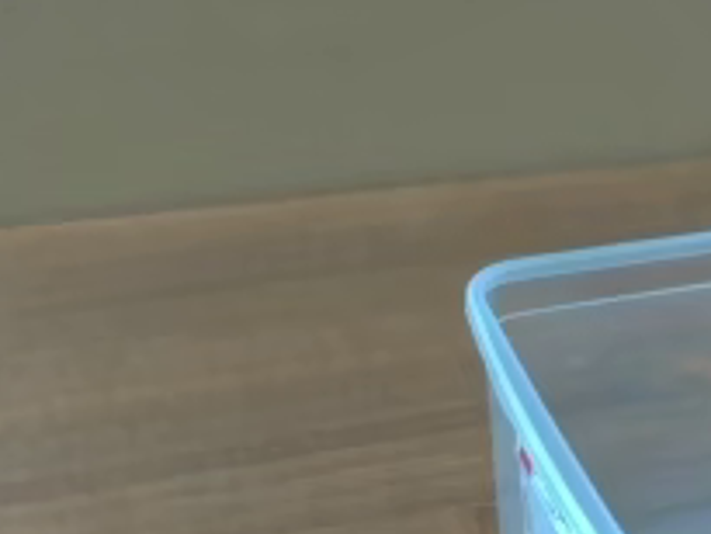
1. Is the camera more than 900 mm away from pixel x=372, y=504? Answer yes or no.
No
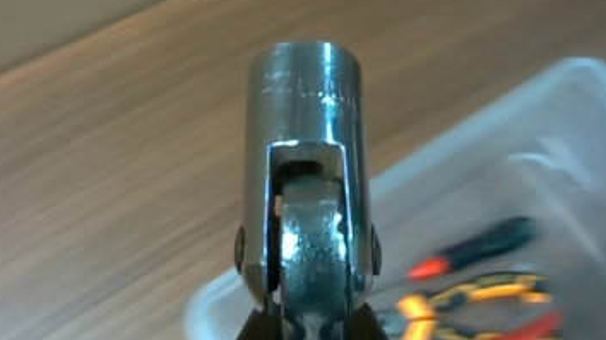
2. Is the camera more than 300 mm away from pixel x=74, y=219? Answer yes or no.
Yes
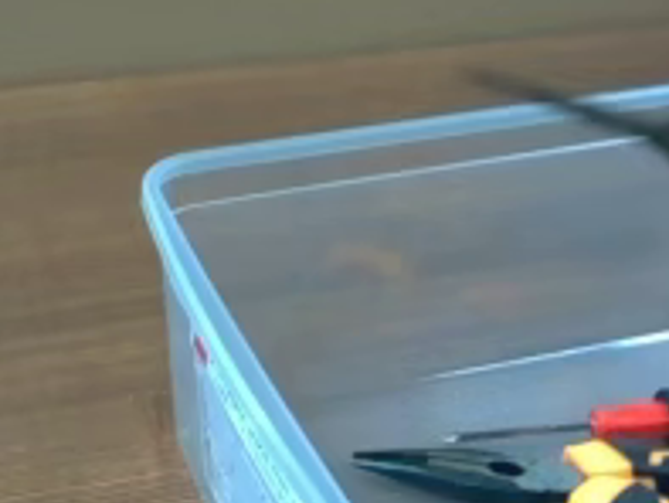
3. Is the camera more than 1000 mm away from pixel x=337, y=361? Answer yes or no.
No
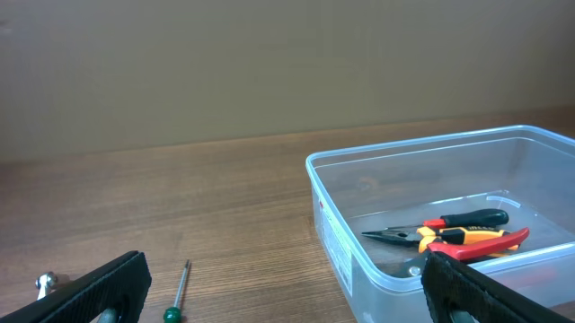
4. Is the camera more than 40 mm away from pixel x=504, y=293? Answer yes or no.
Yes
